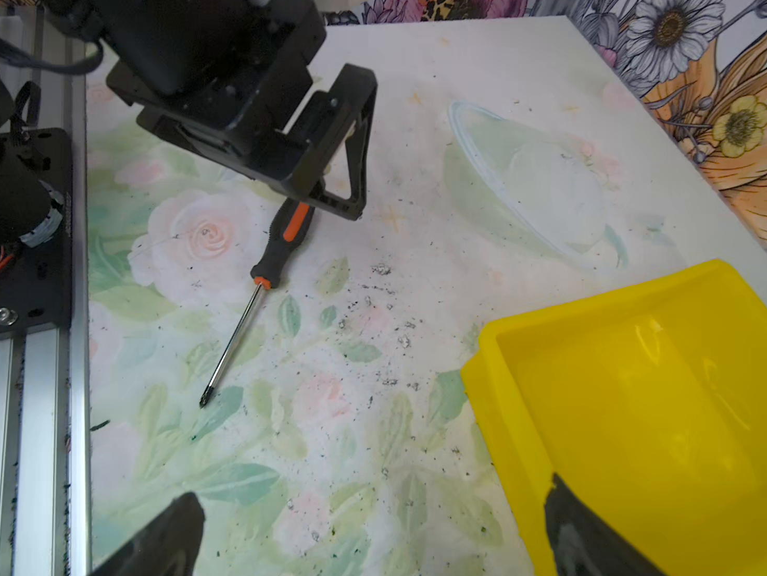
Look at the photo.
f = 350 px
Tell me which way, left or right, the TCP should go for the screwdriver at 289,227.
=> left
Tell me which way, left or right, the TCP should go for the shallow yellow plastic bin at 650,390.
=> right
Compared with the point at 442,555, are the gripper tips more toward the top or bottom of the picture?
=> top
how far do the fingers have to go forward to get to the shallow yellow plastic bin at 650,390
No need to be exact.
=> about 18 cm
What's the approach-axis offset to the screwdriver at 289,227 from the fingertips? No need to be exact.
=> about 24 cm
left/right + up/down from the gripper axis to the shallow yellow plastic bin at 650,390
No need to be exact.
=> right by 25 cm / down by 11 cm
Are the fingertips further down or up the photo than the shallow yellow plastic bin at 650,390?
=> down
